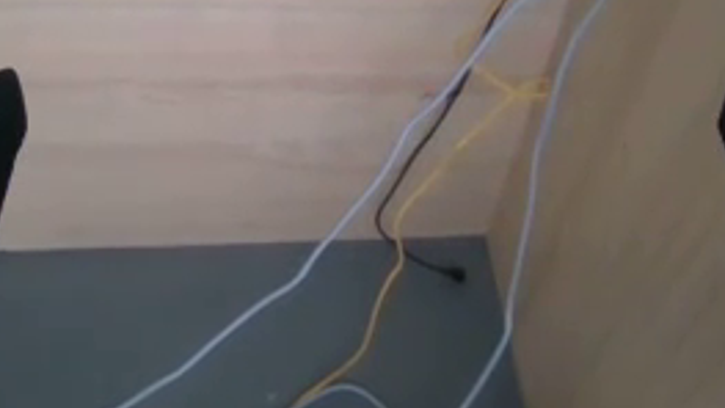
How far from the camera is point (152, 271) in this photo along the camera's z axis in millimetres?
1260

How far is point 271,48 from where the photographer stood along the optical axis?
3.332 feet

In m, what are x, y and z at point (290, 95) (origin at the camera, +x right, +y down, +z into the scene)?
(-0.083, -0.124, 1.079)

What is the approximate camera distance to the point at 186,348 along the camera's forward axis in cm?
120.0

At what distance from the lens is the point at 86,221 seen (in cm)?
121.9

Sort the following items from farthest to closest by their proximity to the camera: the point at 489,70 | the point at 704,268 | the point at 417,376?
the point at 417,376 → the point at 489,70 → the point at 704,268

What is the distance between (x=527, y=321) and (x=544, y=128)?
0.944 feet

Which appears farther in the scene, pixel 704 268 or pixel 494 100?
pixel 494 100

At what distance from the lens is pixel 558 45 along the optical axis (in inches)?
40.71

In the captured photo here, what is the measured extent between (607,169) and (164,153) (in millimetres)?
524

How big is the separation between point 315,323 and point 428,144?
0.922 feet

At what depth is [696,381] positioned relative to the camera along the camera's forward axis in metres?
0.802

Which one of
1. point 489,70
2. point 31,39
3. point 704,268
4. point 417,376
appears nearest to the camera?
point 704,268

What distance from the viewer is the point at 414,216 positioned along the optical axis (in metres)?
1.291

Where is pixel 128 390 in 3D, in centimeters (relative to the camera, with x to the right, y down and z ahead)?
(-29.2, 23.4, 116.3)

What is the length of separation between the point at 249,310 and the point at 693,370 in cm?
60.7

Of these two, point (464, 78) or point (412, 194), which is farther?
point (412, 194)

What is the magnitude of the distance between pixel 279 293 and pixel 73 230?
29.0 cm

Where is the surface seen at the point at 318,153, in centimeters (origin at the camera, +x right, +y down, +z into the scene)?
(-5.4, -6.1, 116.2)

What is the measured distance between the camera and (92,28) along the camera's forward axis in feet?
3.167

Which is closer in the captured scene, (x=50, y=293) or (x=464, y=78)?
(x=464, y=78)

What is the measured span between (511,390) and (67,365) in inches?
22.21

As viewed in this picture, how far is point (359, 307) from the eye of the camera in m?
1.257
